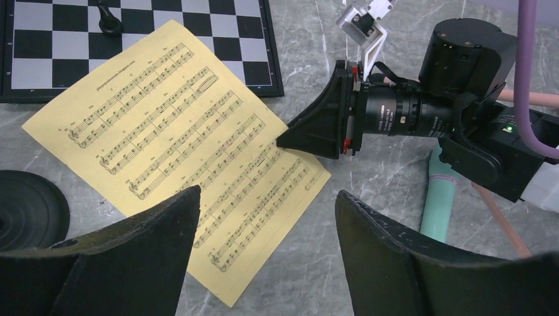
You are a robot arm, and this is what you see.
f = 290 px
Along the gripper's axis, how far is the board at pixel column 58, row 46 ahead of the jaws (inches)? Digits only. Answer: 8.6
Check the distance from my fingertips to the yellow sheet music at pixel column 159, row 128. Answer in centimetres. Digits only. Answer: 23.5
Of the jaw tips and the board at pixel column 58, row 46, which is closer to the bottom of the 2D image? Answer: the jaw tips
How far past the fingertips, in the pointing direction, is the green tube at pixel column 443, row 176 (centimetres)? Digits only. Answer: 16.2
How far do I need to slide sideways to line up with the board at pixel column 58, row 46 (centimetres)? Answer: 24.5 left
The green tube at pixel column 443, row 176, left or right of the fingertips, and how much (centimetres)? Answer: 24.3 right
